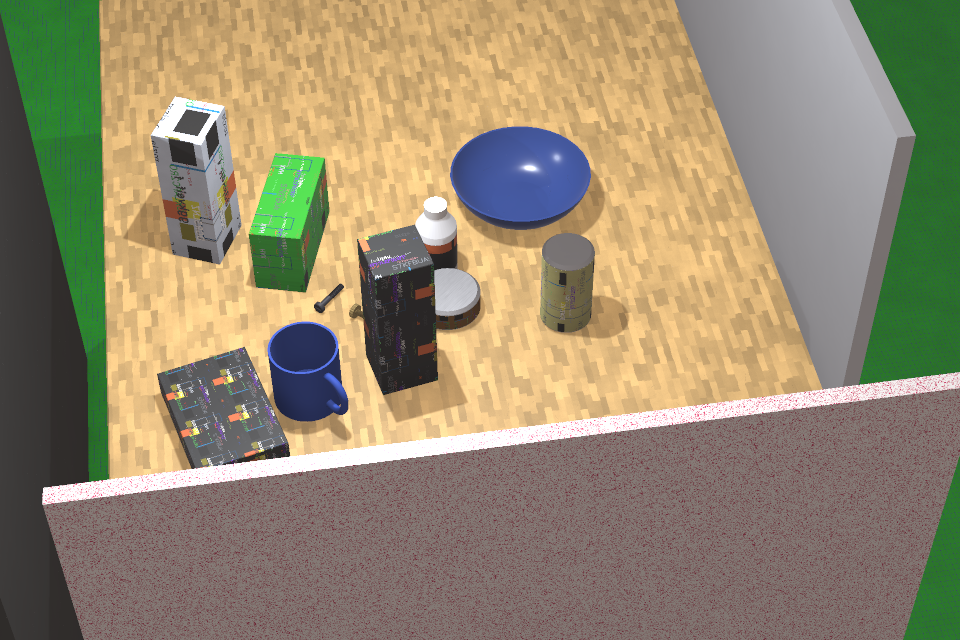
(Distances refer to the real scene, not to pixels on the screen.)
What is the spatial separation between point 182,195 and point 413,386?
15.48 inches

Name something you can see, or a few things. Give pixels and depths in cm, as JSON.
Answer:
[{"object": "box", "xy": [398, 308], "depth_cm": 211.4}, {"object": "can", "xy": [567, 282], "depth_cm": 221.5}]

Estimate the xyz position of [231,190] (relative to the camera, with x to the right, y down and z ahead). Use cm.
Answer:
(-32.9, -17.1, 235.8)

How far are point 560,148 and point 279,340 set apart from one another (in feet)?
1.731

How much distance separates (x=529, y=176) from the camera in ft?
8.141

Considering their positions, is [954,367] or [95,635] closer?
[95,635]

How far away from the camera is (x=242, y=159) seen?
251.7 centimetres

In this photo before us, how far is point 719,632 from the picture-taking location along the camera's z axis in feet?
6.601

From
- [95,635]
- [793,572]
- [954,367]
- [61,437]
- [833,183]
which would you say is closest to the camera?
[95,635]

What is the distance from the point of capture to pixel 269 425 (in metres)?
2.139

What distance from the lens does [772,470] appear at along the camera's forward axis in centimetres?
180.2

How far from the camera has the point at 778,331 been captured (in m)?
2.288

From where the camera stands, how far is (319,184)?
2355 millimetres

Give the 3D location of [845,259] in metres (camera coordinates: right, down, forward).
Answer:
(0.424, -0.070, 2.068)

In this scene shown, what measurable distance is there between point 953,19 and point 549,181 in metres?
1.933

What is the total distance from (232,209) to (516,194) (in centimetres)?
39.0

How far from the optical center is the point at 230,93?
8.581 ft

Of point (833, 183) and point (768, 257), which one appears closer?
point (833, 183)
